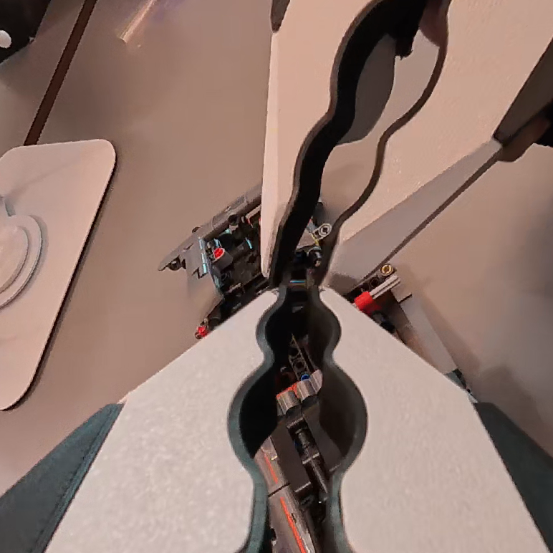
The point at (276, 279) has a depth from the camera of 17.0 cm.
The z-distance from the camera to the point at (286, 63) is 15.8 cm.
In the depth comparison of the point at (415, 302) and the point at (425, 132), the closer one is the point at (425, 132).
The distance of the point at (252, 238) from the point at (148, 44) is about 27.0 cm.
